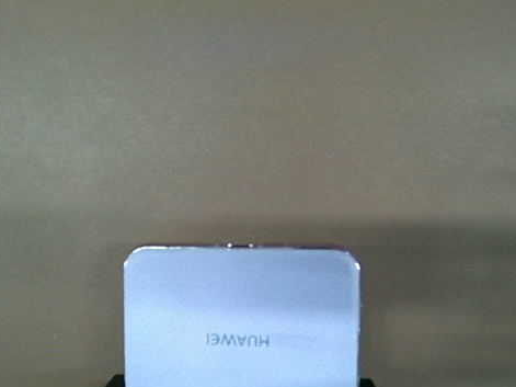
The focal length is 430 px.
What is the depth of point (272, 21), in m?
0.15
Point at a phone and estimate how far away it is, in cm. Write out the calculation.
Position in the image: (242, 332)
Endpoints: (125, 372), (357, 372)
Size in the image = 357 - 125 = 232 px
True size ≈ 7.2 cm
Depth = focal length · true size / size in the image = 430 · 7.2 / 232 = 13.3 cm
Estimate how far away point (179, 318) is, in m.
0.13
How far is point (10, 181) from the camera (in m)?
0.15
